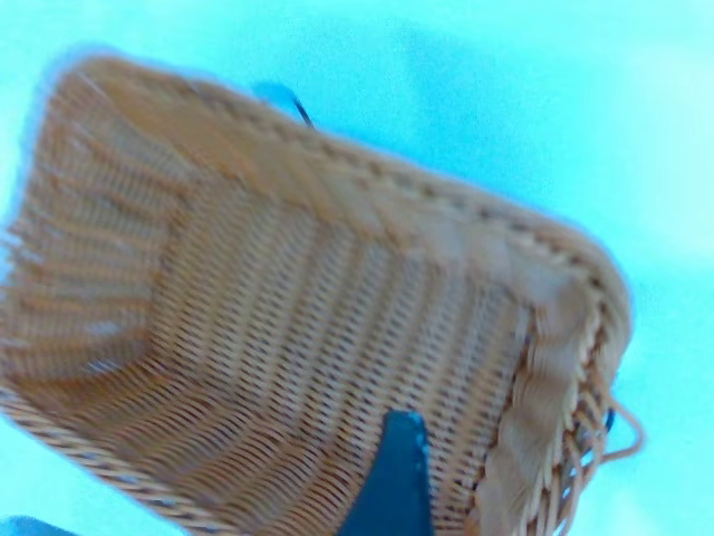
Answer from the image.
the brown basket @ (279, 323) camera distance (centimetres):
43.9
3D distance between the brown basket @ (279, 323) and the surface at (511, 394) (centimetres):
15.1
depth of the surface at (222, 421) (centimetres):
42.9
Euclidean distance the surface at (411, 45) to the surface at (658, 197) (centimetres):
17.4
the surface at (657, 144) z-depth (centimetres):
38.4
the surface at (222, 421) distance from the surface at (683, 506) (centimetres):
27.3
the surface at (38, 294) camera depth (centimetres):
40.3
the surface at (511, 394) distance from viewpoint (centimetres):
40.0
